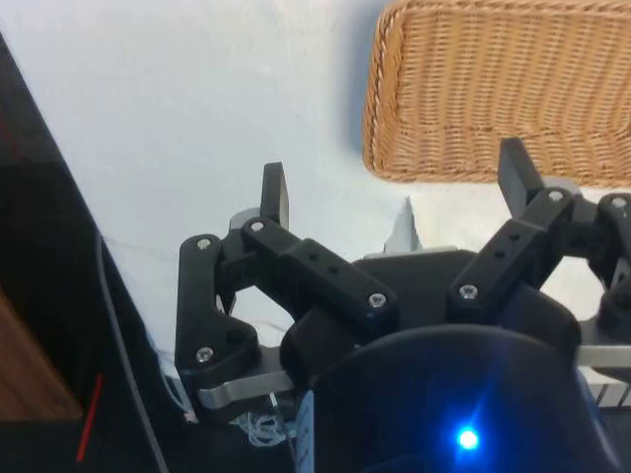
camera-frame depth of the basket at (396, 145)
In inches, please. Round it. Relative to the camera, the basket at (396, 145) sits at a depth of 24 inches.
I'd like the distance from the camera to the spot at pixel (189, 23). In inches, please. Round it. The depth of the spot at pixel (189, 23) is 22 inches.
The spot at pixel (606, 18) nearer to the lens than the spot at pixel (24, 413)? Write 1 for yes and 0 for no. 1
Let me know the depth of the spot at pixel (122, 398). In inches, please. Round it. The depth of the spot at pixel (122, 398) is 44 inches.
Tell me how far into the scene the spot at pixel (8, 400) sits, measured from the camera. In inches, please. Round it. From the look of it, the spot at pixel (8, 400) is 42 inches from the camera.
